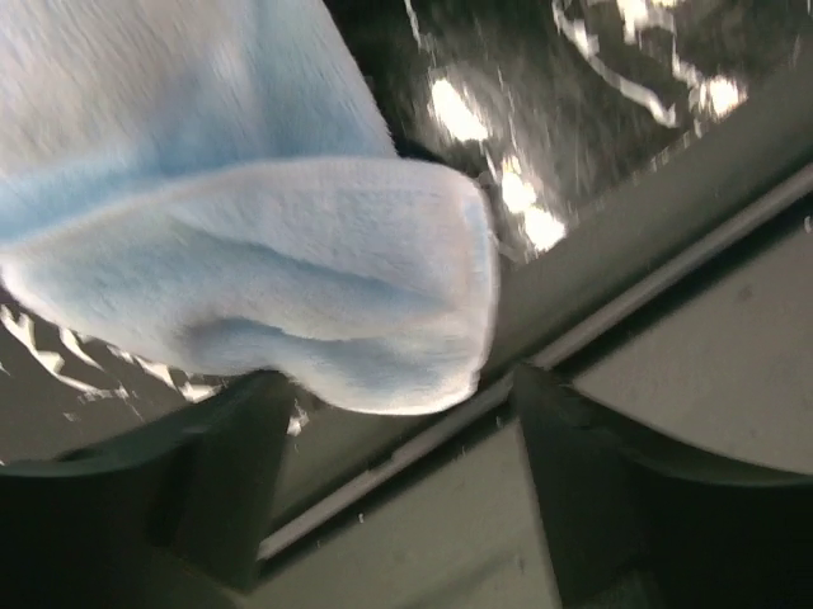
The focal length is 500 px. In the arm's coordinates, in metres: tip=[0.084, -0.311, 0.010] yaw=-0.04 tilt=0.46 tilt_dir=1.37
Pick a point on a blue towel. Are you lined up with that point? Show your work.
Blue towel: at (216, 212)
Going straight down, the gripper lands at: (402, 373)
Gap right in the picture ≈ -0.043 m
Gap up in the picture ≈ 0.052 m
Picture right, in the arm's axes = (cos(yaw), sin(yaw)) = (cos(-0.04), sin(-0.04)) = (0.999, -0.040)
Picture up, in the arm's axes = (-sin(yaw), cos(yaw)) = (0.040, 0.999)
Move = gap right × picture right + gap up × picture up = -0.043 × (0.999, -0.040) + 0.052 × (0.040, 0.999) = (-0.041, 0.054) m
New position = tip + move = (0.084, -0.311) + (-0.041, 0.054) = (0.043, -0.257) m
Length of the move = √((-0.041)² + 0.054²) = 0.068 m
Lined up (within 0.02 m)? 0.068 ≥ 0.02, so no
